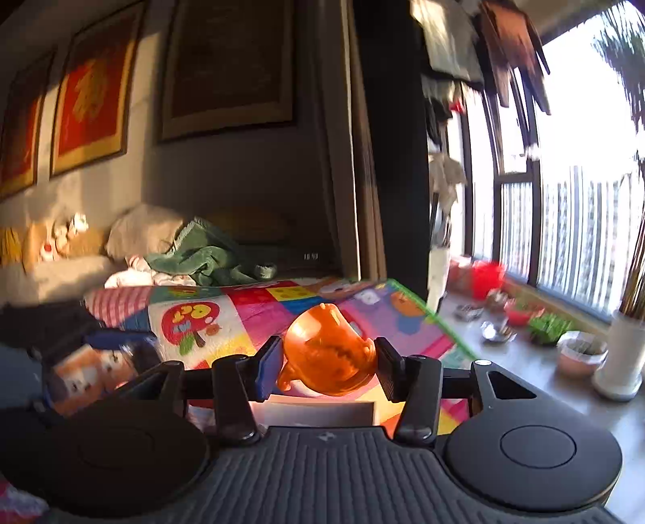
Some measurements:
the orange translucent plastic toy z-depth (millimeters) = 127
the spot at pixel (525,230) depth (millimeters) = 2397
